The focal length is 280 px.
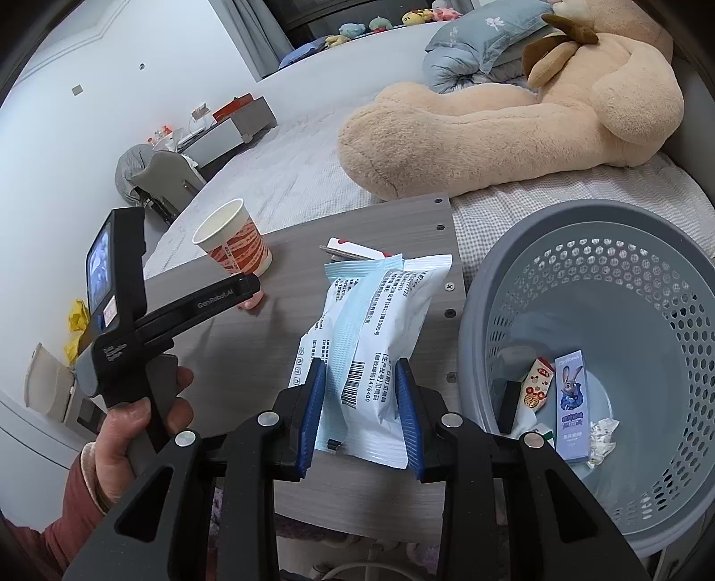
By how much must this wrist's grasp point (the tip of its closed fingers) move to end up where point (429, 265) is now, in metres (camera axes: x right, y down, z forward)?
(0.036, -0.058, 0.012)

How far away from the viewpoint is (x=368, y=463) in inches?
5.77

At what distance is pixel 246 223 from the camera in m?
0.263

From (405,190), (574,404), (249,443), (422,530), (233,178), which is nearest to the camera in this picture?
(249,443)

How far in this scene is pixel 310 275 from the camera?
268 millimetres

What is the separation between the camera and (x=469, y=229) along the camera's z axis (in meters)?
0.373

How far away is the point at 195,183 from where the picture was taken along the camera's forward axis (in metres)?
1.279

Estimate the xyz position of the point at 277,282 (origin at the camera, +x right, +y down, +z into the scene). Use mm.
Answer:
(-87, -24, 282)

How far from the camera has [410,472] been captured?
0.443 feet

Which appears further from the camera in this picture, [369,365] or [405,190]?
[405,190]

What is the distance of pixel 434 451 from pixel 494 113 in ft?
1.664

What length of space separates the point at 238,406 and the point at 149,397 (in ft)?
0.275

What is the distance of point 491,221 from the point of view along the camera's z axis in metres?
0.369

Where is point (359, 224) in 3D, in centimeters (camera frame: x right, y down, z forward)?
(0.0, -8.9, 29.1)

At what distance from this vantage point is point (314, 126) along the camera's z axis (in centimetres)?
111.5

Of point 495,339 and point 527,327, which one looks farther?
point 527,327

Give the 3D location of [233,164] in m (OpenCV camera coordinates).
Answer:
(-0.690, -0.771, 1.246)

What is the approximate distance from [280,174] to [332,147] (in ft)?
0.637

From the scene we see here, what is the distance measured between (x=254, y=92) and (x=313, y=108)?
446 millimetres

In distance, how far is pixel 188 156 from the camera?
1.318 metres

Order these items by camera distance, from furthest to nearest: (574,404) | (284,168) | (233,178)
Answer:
(233,178), (284,168), (574,404)

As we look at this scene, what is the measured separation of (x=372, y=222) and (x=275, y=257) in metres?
0.122

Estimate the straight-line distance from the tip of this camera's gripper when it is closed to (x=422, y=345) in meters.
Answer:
0.068

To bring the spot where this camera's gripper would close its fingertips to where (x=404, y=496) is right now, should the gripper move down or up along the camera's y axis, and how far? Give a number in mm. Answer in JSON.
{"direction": "down", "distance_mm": 72}

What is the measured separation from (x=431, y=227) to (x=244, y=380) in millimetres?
221

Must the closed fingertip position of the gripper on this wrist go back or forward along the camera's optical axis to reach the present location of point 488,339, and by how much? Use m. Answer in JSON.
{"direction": "forward", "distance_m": 0.029}

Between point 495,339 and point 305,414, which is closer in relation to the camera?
point 305,414
